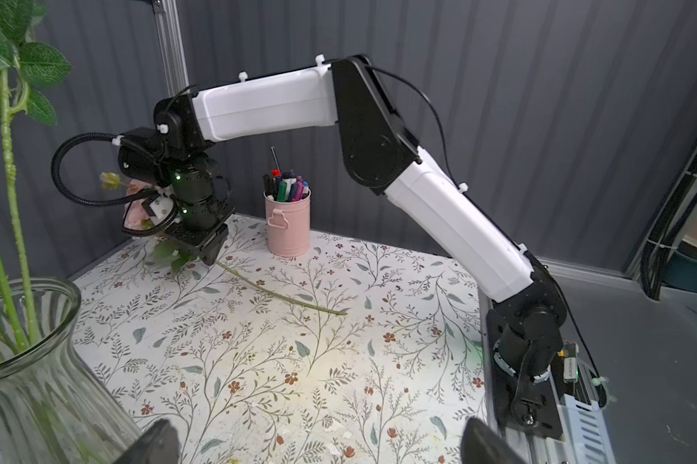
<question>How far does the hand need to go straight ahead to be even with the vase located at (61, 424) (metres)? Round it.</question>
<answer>0.11 metres</answer>
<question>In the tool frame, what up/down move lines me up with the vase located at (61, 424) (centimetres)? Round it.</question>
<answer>14 centimetres down</answer>
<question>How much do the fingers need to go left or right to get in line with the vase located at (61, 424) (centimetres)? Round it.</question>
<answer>20 centimetres to the left</answer>
